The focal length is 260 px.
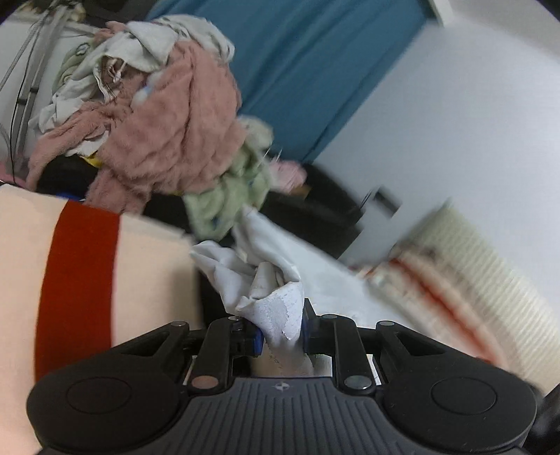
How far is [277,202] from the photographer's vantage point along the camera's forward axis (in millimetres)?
995

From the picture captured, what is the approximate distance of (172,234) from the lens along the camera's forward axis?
0.381m

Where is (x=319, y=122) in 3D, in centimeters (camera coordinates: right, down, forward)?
(23.3, -86.6, 167.3)

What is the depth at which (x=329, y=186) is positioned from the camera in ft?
5.315

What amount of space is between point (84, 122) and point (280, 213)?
0.803 meters

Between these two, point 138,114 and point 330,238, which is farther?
point 330,238

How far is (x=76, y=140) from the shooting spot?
591mm

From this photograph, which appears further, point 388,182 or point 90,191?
point 388,182

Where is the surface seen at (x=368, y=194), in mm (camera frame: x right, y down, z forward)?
(509, -327, 1550)

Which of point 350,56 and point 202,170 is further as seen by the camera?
point 350,56

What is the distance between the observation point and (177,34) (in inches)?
25.48

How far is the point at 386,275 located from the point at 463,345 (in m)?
0.442

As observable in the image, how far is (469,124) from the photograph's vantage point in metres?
1.136

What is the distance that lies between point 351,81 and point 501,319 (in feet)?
5.537

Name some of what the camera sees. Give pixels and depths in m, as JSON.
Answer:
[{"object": "striped bedspread", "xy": [81, 266], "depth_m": 0.243}]

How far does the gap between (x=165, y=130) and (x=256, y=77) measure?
86.0 centimetres

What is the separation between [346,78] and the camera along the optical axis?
1.488 meters

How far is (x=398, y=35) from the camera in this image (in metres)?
1.341
